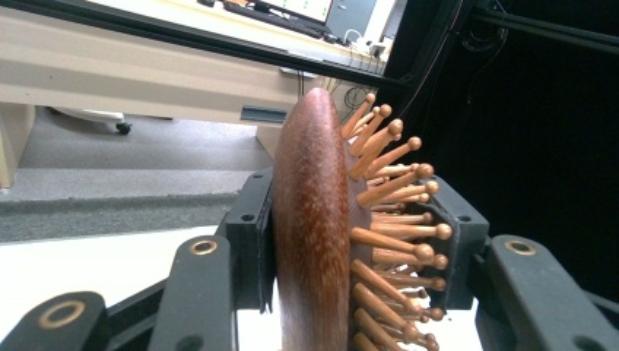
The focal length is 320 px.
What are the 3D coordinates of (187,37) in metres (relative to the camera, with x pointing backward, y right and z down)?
(-0.817, -0.317, -0.358)

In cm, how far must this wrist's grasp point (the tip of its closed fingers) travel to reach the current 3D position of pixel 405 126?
126.2

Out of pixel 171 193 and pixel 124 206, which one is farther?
pixel 171 193

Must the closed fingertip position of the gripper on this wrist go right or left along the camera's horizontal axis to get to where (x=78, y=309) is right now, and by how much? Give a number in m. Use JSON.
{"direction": "left", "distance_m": 0.051}

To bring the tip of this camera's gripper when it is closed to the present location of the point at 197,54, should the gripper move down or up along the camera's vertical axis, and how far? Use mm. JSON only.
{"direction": "up", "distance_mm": 444}

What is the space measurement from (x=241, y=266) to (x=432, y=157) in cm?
148.2

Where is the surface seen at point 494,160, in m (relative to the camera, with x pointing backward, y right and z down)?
(-1.202, 0.702, -0.059)

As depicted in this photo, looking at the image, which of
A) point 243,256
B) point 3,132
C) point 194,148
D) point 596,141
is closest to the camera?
point 243,256

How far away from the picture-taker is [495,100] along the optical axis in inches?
46.70

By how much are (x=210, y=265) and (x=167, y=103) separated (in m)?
1.290

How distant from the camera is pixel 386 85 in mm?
1206

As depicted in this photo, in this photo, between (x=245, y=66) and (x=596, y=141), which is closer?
(x=596, y=141)

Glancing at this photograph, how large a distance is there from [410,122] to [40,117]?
171.8 centimetres

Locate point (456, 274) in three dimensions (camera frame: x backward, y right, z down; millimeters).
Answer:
(-82, 38, 25)

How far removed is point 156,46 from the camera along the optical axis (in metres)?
1.071

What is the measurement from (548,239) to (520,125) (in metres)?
0.398

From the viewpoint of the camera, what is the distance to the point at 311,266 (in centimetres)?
6.8

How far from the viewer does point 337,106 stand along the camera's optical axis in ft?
5.093

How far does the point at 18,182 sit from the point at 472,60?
175.6 cm

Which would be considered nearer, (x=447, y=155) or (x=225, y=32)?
(x=225, y=32)

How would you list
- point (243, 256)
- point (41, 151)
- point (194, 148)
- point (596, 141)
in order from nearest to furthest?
point (243, 256) < point (596, 141) < point (41, 151) < point (194, 148)

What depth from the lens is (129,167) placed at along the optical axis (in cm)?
140.2

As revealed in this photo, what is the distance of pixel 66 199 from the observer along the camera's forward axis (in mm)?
1141

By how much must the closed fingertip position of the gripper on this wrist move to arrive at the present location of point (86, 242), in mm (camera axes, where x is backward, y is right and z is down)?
(-200, -232, 59)

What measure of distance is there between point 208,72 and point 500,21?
1.053m

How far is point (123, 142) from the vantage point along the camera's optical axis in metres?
1.543

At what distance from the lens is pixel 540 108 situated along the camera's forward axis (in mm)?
1048
